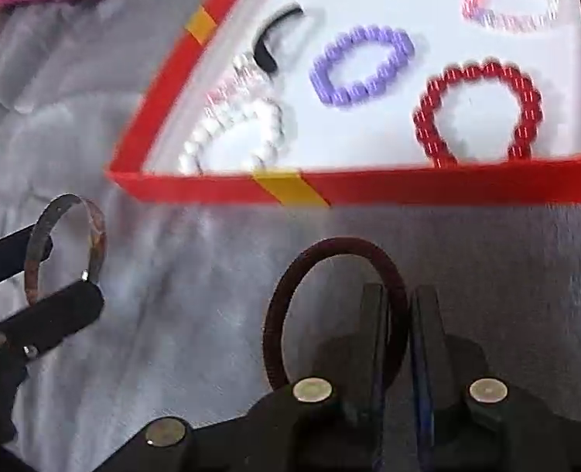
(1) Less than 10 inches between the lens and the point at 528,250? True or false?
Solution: true
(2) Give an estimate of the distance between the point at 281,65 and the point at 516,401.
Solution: 10.0 inches
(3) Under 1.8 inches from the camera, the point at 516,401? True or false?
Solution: false
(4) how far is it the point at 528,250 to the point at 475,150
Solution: 1.9 inches
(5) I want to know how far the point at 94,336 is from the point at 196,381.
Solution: 3.4 inches
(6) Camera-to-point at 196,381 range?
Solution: 8.0 inches
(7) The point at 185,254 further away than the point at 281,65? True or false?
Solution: false
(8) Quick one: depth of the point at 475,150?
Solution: 7.1 inches
